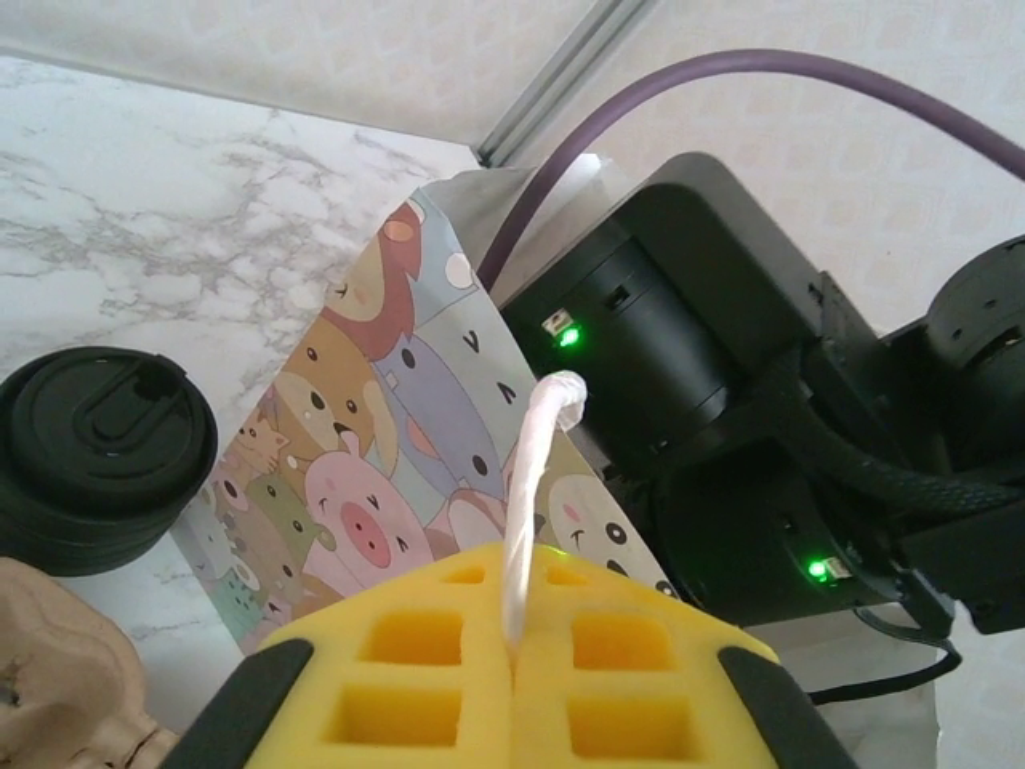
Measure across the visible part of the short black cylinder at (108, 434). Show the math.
Actual size ≈ 10.3 cm
Edge pixels: (108, 348), (108, 569)
Size in pixels = 569 − 348 = 221 px
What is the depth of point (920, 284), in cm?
53.7
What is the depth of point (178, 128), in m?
0.471
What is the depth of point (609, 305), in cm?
14.4
